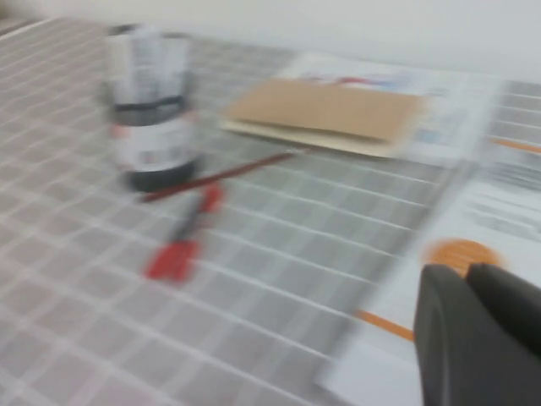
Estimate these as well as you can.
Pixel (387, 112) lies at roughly 0.573 metres from the camera.
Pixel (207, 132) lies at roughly 0.630 metres from the camera.
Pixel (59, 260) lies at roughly 0.455 metres from the camera.
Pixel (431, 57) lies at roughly 0.724 metres from the camera.
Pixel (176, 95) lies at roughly 0.497 metres from the camera.
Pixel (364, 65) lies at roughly 0.738 metres from the camera.
